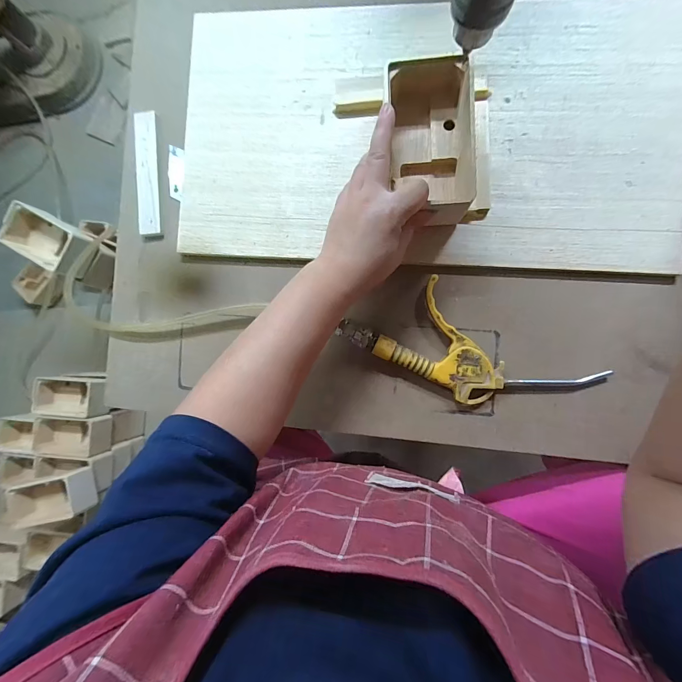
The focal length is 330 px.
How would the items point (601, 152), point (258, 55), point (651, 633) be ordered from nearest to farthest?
point (651, 633)
point (601, 152)
point (258, 55)

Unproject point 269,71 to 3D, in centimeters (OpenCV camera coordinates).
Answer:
(-7.6, -28.3, 34.5)

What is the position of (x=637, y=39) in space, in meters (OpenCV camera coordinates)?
(0.276, -0.280, 0.305)

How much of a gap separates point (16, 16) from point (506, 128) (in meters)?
1.091

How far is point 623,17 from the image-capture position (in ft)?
1.008

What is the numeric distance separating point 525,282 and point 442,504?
0.232m

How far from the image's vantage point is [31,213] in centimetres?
53.3

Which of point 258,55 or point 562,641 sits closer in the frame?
point 562,641

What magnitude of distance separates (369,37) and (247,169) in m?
0.182

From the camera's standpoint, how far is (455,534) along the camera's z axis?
167 millimetres

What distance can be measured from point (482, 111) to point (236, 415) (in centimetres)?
35.2

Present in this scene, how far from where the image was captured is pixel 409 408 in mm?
336

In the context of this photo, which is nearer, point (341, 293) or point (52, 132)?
point (341, 293)

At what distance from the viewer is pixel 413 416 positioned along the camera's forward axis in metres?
0.335

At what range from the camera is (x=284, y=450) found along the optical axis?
16.01 inches

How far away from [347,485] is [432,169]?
292 mm

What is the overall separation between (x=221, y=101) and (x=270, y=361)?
301 mm

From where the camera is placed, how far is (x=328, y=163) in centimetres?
34.0

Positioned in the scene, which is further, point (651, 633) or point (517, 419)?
point (517, 419)

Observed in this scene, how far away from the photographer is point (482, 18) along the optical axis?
0.726ft

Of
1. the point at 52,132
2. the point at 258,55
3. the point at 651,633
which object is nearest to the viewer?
the point at 651,633

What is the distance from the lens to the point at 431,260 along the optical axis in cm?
32.2

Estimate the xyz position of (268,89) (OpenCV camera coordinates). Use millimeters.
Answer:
(-77, -266, 346)
